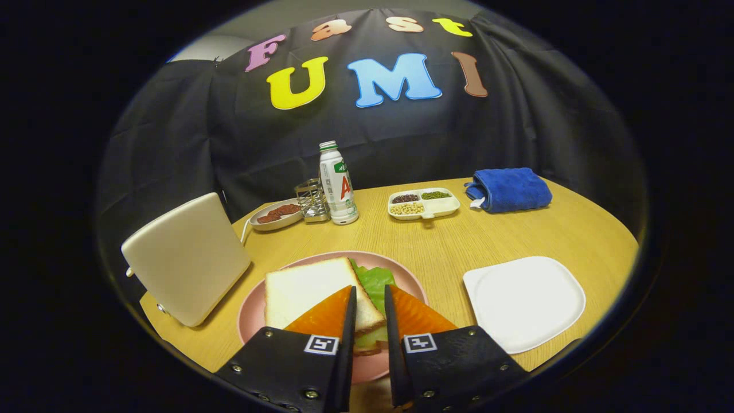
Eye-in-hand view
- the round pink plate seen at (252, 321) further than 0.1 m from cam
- Yes
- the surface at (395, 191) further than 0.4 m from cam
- Yes
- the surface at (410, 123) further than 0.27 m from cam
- Yes
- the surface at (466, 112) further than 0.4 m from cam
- Yes
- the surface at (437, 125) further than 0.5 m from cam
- Yes
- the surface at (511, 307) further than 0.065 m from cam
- Yes
